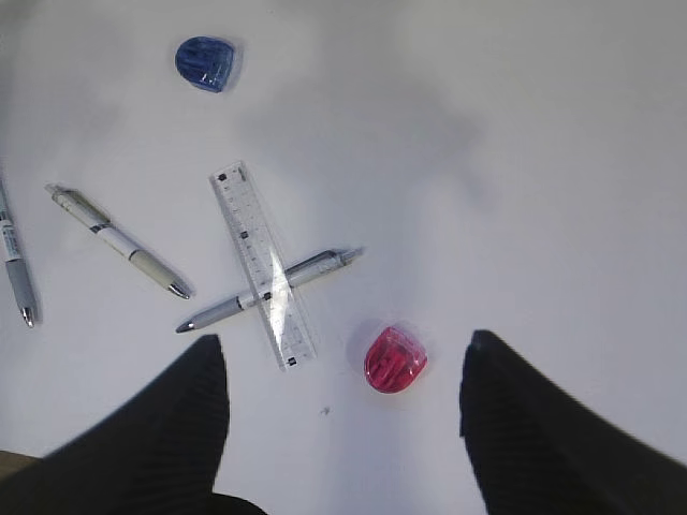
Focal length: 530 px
Would a hand coming straight in from the left edge of the frame pass the red pencil sharpener at (397, 358)'s horizontal position before reaching the blue pencil sharpener at (204, 59)'s? no
If the gripper pulled the blue pencil sharpener at (204, 59) sideways toward itself, which way would the blue pencil sharpener at (204, 59) slide, left or right, from the camera's view? right
With a gradient filter shading the lower part of the frame, which of the blue pencil sharpener at (204, 59) or the red pencil sharpener at (397, 358) receives heavier shading? the red pencil sharpener
